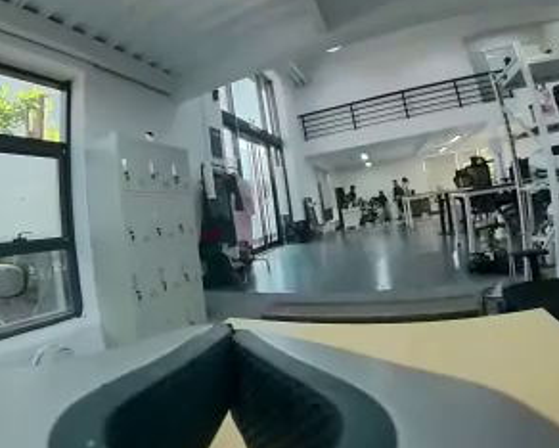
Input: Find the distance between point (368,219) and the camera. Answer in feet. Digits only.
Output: 16.7
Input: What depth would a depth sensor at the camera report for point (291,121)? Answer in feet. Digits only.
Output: 15.7
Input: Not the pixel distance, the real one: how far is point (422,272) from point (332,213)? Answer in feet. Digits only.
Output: 8.4
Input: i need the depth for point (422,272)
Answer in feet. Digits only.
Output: 9.0
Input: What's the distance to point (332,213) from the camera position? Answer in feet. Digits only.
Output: 17.0
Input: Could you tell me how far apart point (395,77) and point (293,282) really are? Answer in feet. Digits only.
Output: 11.8
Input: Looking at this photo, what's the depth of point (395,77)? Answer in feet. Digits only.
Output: 13.8
